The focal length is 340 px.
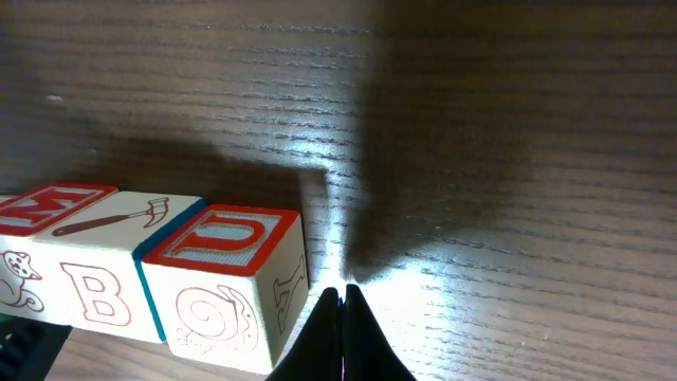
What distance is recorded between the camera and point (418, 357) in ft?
0.36

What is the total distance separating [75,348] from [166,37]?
0.517 ft

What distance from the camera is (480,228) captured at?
0.279ft

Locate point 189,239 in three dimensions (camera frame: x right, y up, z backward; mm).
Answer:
(-37, -13, -87)

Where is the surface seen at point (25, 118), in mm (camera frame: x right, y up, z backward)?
(-97, 22, -106)

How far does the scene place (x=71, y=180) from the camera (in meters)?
0.11

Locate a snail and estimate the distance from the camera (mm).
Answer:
(223, 279), 75 mm

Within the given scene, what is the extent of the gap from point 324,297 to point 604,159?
7.0 centimetres

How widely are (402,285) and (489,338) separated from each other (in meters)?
0.03

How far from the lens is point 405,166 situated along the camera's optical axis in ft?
0.27

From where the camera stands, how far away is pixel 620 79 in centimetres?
6.6

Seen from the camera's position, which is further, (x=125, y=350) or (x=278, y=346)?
(x=125, y=350)

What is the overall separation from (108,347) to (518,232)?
6.78 inches

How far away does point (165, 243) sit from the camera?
8.6cm

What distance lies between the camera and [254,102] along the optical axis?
0.281 feet

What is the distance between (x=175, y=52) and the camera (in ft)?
0.28

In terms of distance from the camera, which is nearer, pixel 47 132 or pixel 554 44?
pixel 554 44

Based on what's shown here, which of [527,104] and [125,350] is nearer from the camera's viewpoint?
[527,104]
